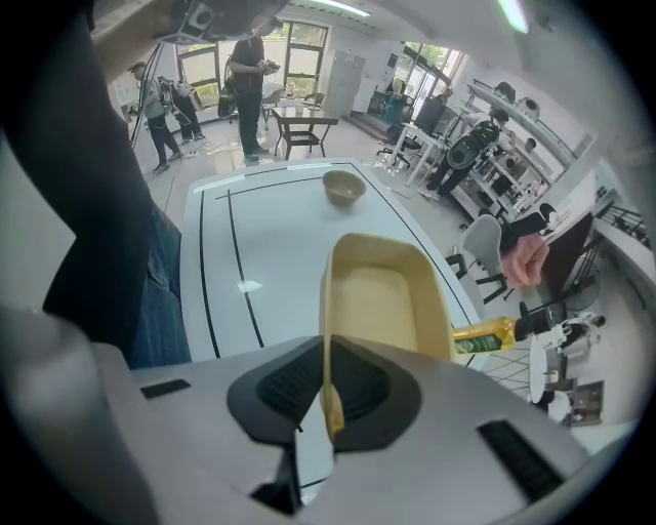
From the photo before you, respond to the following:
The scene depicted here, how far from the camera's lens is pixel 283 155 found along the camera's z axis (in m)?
2.002

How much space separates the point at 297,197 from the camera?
1.272 ft

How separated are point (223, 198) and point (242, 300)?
0.284 meters

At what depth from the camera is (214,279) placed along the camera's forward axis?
25.2 cm

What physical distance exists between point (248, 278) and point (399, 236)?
0.367 m

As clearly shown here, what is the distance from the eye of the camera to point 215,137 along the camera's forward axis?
209.0 cm

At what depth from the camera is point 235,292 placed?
9.80 inches

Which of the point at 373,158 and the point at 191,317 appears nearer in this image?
the point at 191,317

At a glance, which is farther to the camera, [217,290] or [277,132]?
[277,132]

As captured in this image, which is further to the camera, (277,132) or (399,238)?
(277,132)

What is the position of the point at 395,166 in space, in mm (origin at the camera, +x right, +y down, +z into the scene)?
(1228, -1634, 2374)

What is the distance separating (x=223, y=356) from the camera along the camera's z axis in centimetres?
19.5

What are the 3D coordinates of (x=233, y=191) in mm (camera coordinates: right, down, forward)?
(-256, -185, 367)

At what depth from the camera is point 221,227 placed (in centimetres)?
30.8

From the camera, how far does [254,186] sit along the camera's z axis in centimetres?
38.8

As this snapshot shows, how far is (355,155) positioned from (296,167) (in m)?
2.440

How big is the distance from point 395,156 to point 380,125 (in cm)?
223.0
